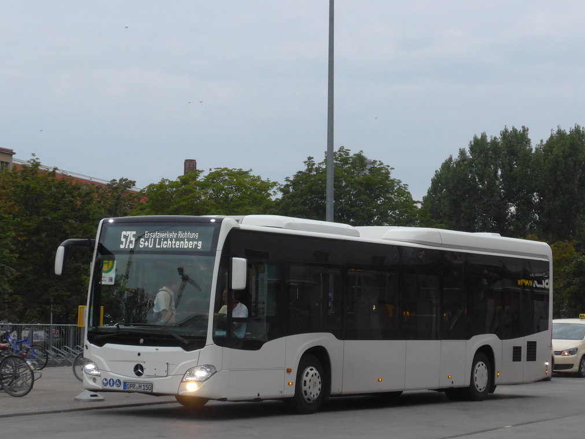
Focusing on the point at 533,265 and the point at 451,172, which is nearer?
the point at 533,265

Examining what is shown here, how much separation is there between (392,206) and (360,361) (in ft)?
103

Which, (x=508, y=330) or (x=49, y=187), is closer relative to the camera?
(x=508, y=330)

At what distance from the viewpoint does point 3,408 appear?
48.2ft

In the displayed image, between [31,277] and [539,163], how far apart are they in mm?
38890

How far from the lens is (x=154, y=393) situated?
1361cm

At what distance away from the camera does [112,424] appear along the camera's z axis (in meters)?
13.0

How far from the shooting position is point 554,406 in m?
17.3

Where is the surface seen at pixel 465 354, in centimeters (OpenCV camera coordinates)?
(314, 244, 1821)

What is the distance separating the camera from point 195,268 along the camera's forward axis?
44.9 ft

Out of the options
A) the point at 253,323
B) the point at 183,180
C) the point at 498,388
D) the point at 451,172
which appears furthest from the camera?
the point at 451,172

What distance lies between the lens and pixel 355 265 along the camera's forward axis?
15.9 meters

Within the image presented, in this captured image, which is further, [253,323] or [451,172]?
[451,172]

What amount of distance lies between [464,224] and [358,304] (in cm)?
5791

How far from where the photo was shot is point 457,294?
59.5ft

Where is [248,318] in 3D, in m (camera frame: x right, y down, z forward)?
(-0.60, 1.37, 13.93)

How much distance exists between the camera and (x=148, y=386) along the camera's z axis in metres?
13.5

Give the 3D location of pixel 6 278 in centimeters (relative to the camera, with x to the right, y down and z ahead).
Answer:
(-1133, 233, 3996)

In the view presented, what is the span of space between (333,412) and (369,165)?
3552 cm

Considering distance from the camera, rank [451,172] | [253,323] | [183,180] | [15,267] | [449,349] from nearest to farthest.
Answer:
[253,323] → [449,349] → [15,267] → [183,180] → [451,172]

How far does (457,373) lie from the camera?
17976mm

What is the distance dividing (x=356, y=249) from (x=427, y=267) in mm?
2022

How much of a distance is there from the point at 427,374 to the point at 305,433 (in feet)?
18.0
